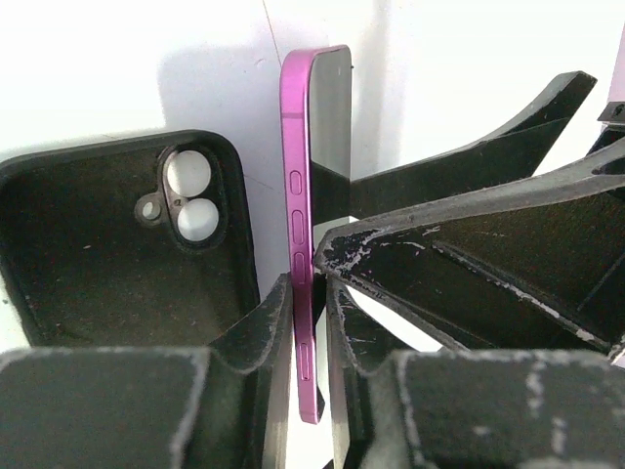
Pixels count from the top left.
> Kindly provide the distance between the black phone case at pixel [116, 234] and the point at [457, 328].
Roughly 0.109 m in a straight line.
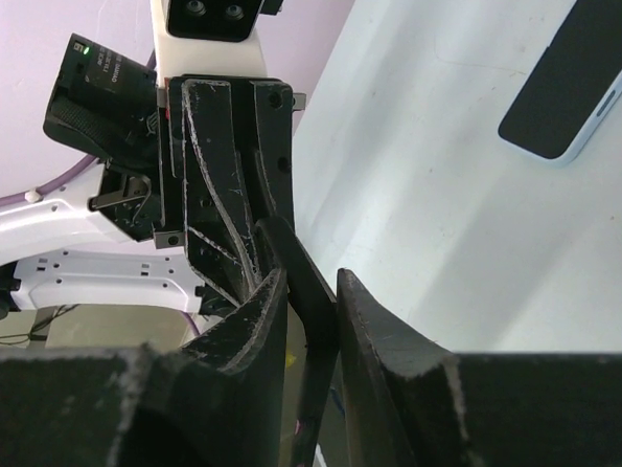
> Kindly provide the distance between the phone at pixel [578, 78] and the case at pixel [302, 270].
Roughly 0.286 m in a straight line.
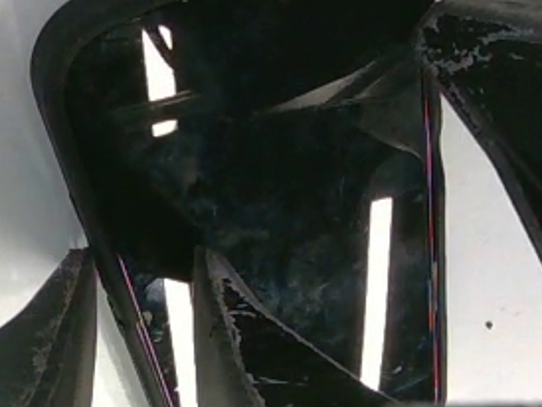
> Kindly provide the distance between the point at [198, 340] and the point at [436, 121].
Roughly 0.068 m in a straight line.
